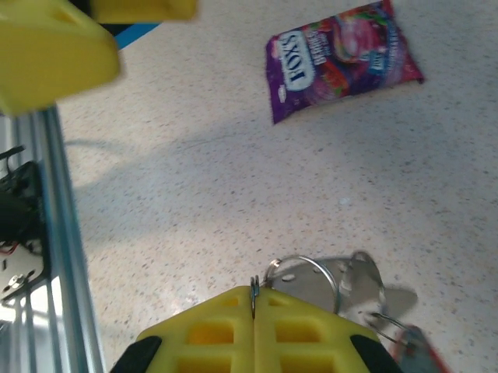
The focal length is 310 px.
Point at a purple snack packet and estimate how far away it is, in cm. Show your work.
Pixel: (352, 54)
Edge pixels: (267, 79), (405, 40)
Apparent span = √((405 − 267)² + (79 − 40)²) = 143 px
Actual span ≈ 15.8 cm
Distance = focal length × actual span ÷ apparent span = 310 × 15.8 ÷ 143 = 34.3 cm
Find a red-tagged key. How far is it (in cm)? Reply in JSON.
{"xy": [414, 353], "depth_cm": 22.6}
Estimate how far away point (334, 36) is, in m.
0.346
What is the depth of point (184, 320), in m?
0.070
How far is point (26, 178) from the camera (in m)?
0.436
